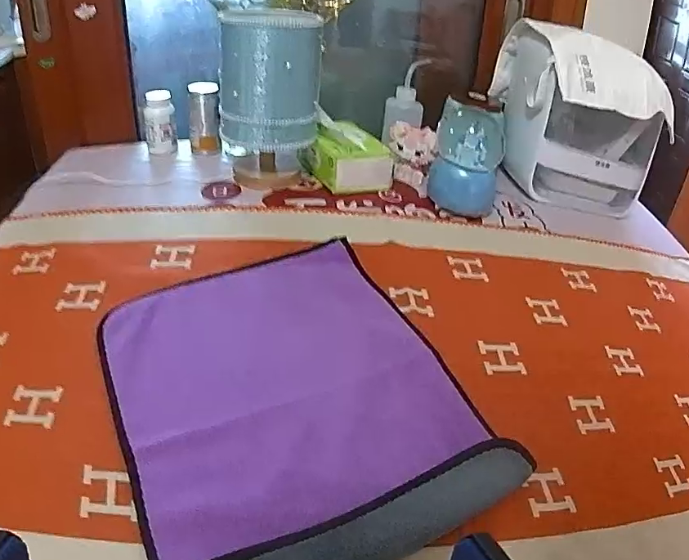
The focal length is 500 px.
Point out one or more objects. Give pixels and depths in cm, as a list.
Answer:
- purple towel (279,396): 40.6 cm
- green tissue box (352,155): 69.6 cm
- white appliance (581,127): 74.3 cm
- grey cylindrical holder (270,78): 61.2 cm
- orange tablecloth (646,396): 48.8 cm
- blue snow globe (467,159): 68.9 cm

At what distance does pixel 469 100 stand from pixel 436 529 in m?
0.67

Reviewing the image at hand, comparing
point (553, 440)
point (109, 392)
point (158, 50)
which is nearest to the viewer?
point (109, 392)

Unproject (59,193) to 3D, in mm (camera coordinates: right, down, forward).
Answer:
(-413, -149, 663)

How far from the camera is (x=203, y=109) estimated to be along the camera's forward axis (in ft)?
2.47

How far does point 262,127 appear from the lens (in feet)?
2.12

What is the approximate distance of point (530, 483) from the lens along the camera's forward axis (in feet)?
1.24

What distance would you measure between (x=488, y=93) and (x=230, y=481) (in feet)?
2.63

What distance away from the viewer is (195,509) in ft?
1.02

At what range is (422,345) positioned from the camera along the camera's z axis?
1.572ft

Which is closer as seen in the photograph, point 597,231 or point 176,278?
point 176,278

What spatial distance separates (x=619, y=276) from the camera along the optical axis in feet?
2.23

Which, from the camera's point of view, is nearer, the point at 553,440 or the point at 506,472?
the point at 506,472

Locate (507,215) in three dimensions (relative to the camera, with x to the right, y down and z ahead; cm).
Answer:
(25.5, -10.8, 75.7)

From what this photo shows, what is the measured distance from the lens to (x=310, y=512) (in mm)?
325

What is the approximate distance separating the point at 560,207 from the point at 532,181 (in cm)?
7.1

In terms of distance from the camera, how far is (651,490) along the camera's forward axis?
0.39 metres

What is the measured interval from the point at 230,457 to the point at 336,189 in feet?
1.50
